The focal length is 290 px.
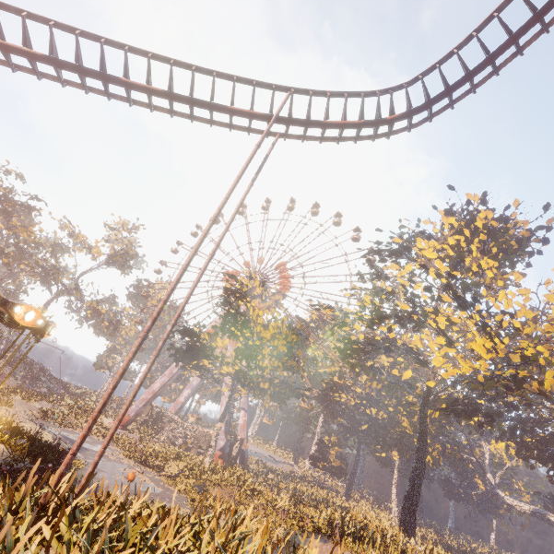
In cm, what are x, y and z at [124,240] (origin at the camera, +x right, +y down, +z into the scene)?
(-3301, -803, 6417)

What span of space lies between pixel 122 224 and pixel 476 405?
224 feet

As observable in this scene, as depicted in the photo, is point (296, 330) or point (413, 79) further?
point (296, 330)

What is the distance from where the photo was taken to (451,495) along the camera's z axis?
208ft

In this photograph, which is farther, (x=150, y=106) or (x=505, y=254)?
(x=505, y=254)

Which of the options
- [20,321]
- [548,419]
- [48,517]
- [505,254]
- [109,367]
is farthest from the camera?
[109,367]

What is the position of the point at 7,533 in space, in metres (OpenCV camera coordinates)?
(-3.23, 3.07, 3.60)

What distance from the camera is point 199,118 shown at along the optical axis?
14286 millimetres

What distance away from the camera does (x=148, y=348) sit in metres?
77.1

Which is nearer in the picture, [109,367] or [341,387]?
[341,387]

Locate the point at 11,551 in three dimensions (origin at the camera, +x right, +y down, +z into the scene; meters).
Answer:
(-3.16, 3.27, 3.57)

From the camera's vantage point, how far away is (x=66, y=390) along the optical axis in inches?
2083

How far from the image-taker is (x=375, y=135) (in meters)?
15.1

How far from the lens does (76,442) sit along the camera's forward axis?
6.16 meters

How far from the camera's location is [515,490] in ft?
235

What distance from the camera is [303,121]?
44.8 ft

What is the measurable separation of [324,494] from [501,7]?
5408 centimetres

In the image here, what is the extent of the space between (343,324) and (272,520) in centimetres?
1809

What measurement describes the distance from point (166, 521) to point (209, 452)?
23047mm

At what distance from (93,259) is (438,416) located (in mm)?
63967

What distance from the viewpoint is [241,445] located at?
132 feet

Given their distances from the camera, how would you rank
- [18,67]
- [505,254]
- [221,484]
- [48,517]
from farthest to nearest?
1. [505,254]
2. [221,484]
3. [18,67]
4. [48,517]

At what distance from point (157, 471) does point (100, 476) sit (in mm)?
7772
